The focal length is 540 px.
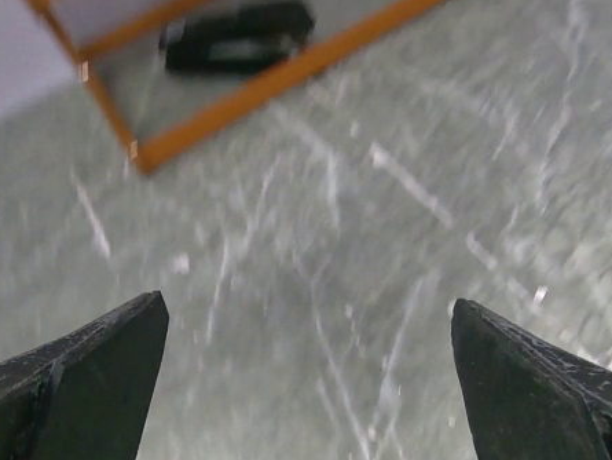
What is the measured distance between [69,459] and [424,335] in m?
0.286

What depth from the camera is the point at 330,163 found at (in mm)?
444

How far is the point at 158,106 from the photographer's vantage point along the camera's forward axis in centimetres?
51.2

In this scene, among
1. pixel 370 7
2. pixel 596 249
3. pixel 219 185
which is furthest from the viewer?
pixel 370 7

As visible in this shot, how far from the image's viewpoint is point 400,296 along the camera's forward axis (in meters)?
0.373

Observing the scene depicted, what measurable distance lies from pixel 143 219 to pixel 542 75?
1.171ft

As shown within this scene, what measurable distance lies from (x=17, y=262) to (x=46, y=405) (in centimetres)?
40.4

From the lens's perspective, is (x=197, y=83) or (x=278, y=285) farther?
(x=197, y=83)

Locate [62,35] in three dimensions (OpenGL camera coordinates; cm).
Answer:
(-19.6, 15.7, -43.8)

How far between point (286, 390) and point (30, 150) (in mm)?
347

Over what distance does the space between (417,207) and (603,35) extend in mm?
241

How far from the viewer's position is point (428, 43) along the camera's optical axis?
0.499 meters

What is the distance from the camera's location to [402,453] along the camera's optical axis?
32.0cm

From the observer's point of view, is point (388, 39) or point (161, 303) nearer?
point (161, 303)

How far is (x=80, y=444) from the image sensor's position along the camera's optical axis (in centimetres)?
10.3

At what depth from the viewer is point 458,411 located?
0.327 metres

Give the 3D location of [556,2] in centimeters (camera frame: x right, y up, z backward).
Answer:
(23.3, 21.2, -50.0)

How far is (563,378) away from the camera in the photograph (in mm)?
91

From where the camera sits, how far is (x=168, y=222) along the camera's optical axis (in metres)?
0.441

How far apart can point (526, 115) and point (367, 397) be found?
262 mm

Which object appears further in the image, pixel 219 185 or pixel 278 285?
pixel 219 185

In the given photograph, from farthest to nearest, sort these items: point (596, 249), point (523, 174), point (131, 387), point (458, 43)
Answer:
point (458, 43) → point (523, 174) → point (596, 249) → point (131, 387)

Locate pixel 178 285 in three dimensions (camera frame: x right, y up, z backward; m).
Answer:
(-0.097, -0.042, -0.408)
